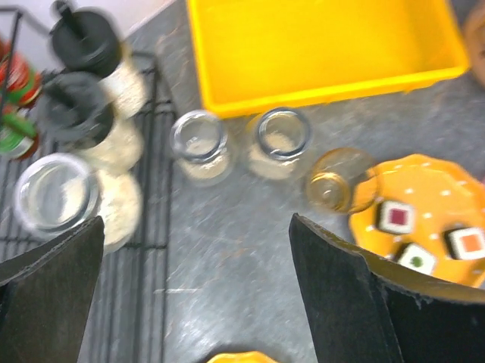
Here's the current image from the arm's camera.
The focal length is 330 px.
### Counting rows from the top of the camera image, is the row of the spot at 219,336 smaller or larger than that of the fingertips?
larger

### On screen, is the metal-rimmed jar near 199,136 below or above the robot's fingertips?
above

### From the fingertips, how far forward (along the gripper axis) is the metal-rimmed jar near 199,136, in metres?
0.23 metres

